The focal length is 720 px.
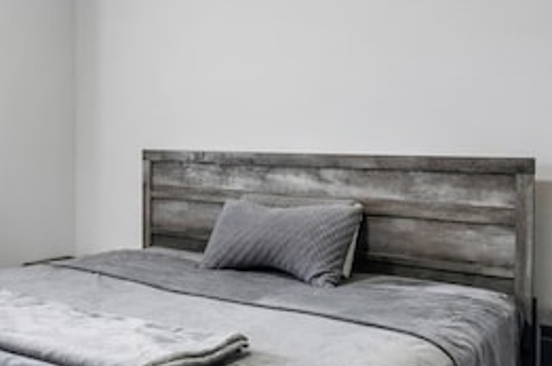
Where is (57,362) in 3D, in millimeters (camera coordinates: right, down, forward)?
(-505, 420, 1605)

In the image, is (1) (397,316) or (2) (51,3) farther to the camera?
(2) (51,3)

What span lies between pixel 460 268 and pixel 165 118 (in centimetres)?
181

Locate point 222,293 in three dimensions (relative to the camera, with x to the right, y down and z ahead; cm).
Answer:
(-20, 40, 263)

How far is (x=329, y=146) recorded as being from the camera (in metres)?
3.56

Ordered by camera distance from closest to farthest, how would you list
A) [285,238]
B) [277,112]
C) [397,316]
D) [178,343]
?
[178,343]
[397,316]
[285,238]
[277,112]

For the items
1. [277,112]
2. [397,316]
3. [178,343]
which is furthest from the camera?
[277,112]

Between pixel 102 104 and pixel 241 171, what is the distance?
1173 millimetres

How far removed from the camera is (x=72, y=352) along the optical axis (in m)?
1.61

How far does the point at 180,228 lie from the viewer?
3.75 m

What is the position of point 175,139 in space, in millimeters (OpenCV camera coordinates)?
(-565, -242, 4019)

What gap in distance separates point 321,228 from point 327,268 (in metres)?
0.18

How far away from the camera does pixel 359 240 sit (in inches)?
129

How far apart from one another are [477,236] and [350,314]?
0.93 metres

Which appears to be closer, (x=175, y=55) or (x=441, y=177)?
(x=441, y=177)

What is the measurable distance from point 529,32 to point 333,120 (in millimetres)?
887

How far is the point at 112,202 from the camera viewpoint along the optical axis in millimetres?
4228

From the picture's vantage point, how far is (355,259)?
3279mm

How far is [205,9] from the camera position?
3921 millimetres

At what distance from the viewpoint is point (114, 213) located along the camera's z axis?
4.21 m

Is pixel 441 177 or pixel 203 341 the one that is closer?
pixel 203 341

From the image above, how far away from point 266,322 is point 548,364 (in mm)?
1062

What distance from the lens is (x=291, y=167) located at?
347cm
